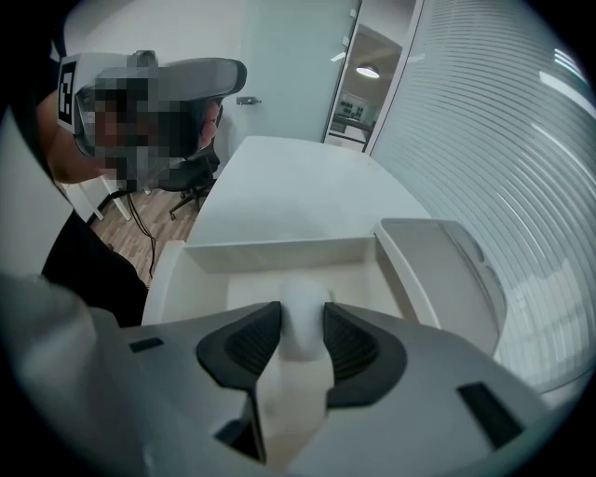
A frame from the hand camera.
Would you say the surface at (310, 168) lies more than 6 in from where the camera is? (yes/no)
yes
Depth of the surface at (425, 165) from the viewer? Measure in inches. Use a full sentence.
From where the picture was taken, the surface at (425, 165) is about 14.9 in away.
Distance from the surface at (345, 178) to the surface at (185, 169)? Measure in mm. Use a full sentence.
The distance of the surface at (185, 169) from the surface at (345, 178) is about 1226 mm.
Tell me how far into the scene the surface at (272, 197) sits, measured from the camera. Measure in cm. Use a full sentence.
The camera sees the surface at (272, 197) at a depth of 25.6 cm.
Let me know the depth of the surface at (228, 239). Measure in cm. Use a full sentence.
In this image, the depth of the surface at (228, 239) is roughly 18.3 cm.
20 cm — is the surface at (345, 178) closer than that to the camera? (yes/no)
no
